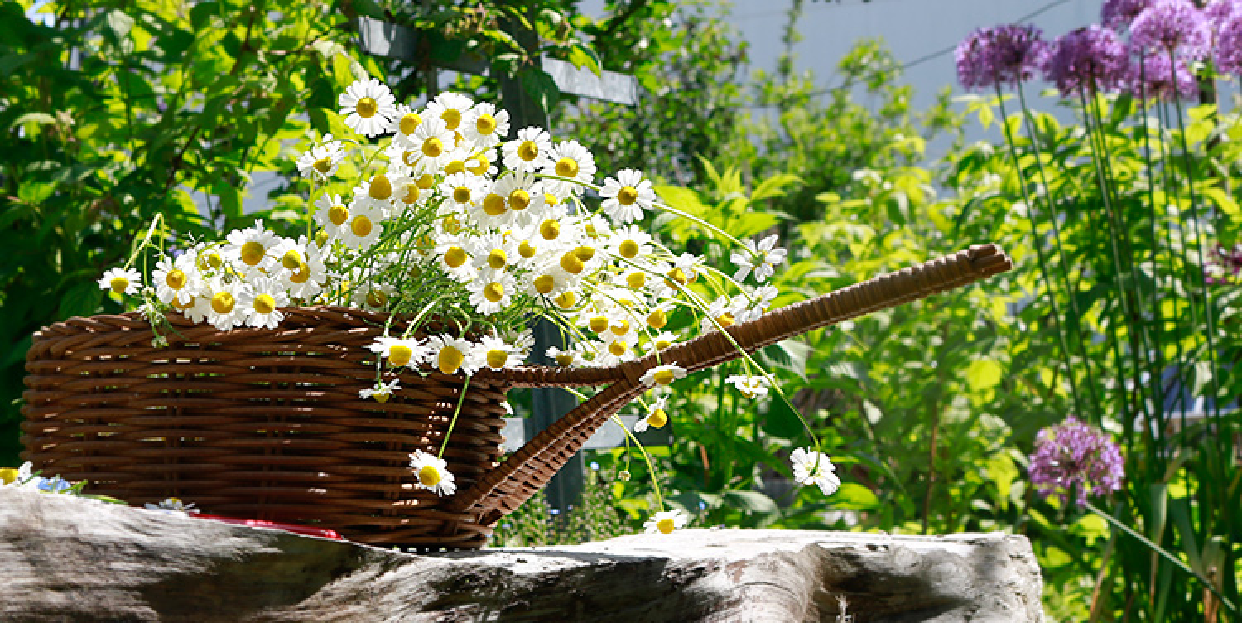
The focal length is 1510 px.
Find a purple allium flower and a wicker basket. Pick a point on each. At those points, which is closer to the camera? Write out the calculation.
Purple allium flower: at (1075, 461), depth ≈ 123.6 cm
Wicker basket: at (340, 438), depth ≈ 66.9 cm
Compare the depths: 66.9 < 123.6
Closer to the camera: wicker basket
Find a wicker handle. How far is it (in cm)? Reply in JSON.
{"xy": [701, 358], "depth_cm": 68.1}
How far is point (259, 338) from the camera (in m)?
0.66
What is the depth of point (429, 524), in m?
0.70
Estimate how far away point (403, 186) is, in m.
0.69
